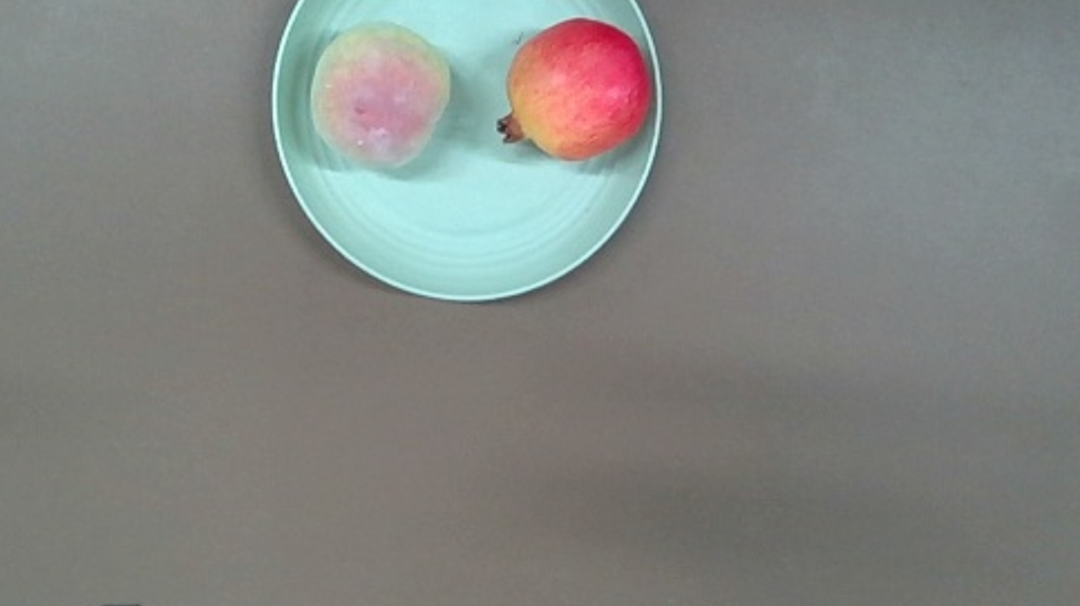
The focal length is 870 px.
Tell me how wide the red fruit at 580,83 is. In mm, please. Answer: around 78 mm
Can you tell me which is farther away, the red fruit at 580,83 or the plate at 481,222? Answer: the plate
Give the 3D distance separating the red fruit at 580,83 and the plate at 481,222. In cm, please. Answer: around 11.4 cm
